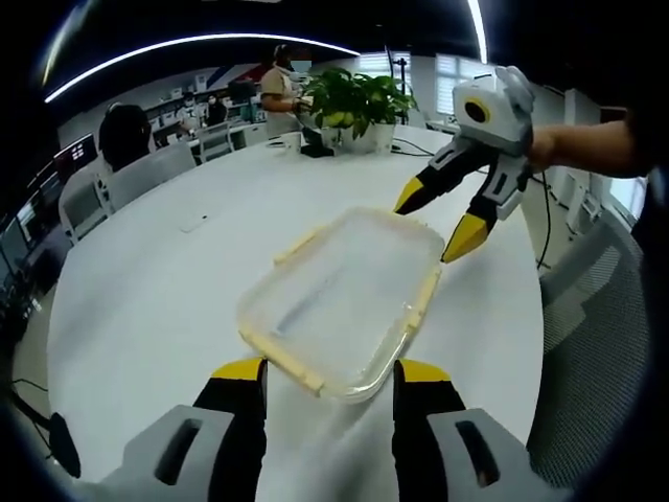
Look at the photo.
Operator: Tell me the depth offset from the spot at pixel (469,186) to the spot at pixel (418,165). (Unit: cm)
Robot: 10.8
Operator: Could you tell me how far apart the spot at pixel (389,227) and the white table at (157,282) really are? (Unit: cm)
Robot: 32.7
Operator: Let me know the depth of the white table at (157,282). (Unit: cm)
Robot: 25.4
Operator: Tell me the distance from the camera to the spot at pixel (239,85). (Unit: cm)
Robot: 291.0
Operator: For this image, determine the depth of the spot at pixel (302,251). (Unit: cm)
Robot: 18.7
Operator: Compared with the spot at pixel (442,122), is the spot at pixel (389,227) farther from the camera?
Robot: no
Operator: Is the spot at pixel (487,370) less than 9 cm out from the lens?
Robot: no
